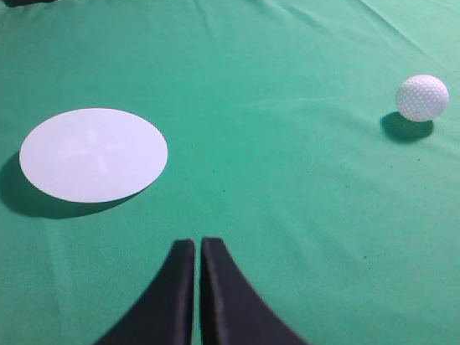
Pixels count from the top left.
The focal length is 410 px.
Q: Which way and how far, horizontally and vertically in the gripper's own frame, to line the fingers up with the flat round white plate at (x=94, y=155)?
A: Left: 8.5 centimetres / down: 4.5 centimetres.
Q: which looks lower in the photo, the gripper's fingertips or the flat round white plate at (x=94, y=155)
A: The gripper's fingertips.
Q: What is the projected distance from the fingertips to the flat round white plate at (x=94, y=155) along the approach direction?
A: 22.0 centimetres.
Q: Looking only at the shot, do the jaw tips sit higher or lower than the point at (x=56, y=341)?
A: Higher.
